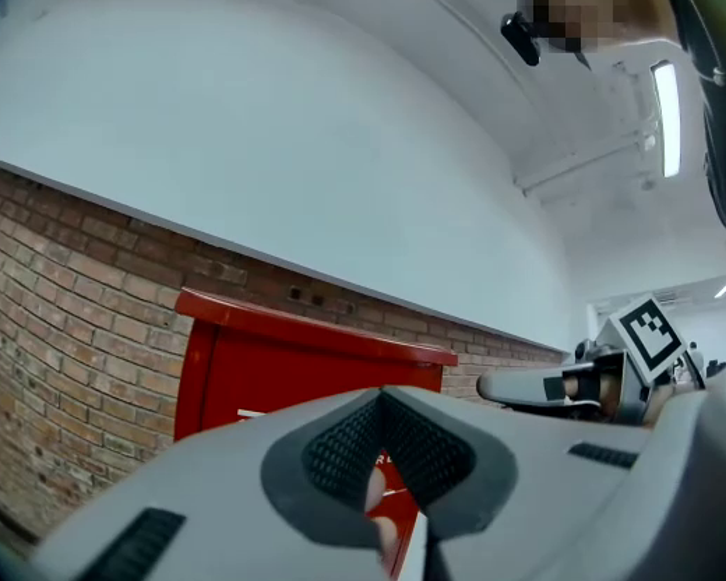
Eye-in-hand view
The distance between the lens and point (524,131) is 1.256 meters.
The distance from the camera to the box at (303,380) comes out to 0.207 meters.
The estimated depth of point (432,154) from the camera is 0.893 meters.
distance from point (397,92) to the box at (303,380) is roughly 1.331 meters
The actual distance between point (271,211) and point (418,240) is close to 0.510 meters.
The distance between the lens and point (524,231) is 1.387 meters.
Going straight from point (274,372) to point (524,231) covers 1.912 meters.
